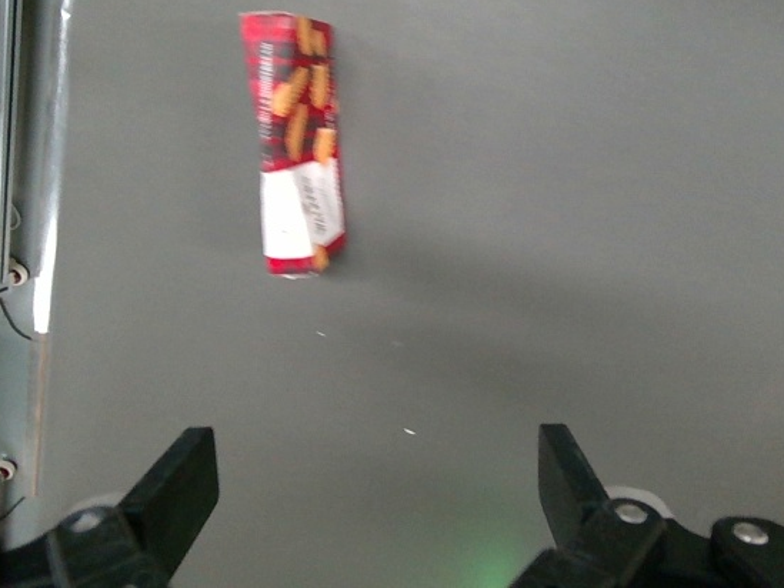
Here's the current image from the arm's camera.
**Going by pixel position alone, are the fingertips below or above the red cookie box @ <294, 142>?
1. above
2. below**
2

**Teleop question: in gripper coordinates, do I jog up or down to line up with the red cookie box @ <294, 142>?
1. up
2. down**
1

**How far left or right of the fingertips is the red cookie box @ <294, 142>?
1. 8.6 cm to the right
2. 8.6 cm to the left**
2

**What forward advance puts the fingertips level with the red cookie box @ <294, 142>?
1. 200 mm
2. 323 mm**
2

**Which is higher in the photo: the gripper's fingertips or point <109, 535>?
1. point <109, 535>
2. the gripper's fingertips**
2

